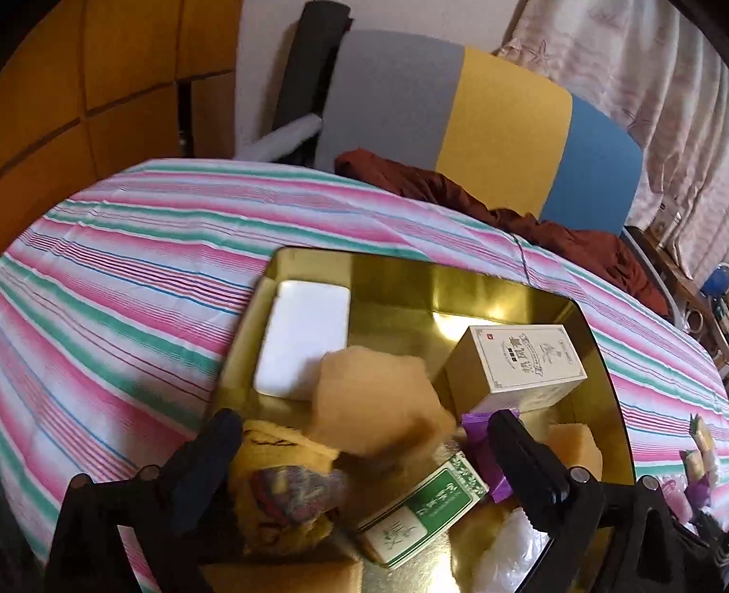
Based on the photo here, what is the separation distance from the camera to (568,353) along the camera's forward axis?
0.18 metres

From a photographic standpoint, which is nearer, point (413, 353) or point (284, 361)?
point (284, 361)

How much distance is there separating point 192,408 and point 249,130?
1334mm

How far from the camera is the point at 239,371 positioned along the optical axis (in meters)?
0.16

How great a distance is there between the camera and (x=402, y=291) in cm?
24.3

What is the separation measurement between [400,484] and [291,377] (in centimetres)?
9.7

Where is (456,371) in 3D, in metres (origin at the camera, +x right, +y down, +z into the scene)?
(0.066, 0.052, 0.198)

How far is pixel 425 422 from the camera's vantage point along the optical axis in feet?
0.47

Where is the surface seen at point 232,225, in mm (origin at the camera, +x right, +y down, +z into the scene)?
(-154, -85, 312)

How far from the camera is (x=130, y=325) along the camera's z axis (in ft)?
0.66

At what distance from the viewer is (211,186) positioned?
14.84 inches

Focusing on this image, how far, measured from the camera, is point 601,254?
49.2cm

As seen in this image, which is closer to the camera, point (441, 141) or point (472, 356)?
point (472, 356)

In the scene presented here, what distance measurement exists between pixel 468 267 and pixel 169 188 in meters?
0.45

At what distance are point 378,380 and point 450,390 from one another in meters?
0.09

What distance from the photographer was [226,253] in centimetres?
27.8

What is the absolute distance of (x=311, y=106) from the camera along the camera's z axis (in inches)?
33.04

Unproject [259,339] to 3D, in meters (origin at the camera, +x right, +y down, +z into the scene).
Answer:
(-0.072, 0.029, 0.191)

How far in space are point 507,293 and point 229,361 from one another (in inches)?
8.68

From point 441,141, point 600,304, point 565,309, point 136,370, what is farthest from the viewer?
point 441,141

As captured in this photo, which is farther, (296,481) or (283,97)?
(283,97)

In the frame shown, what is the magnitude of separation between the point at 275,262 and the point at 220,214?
18.4 cm

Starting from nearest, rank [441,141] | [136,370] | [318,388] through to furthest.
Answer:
[318,388] → [136,370] → [441,141]
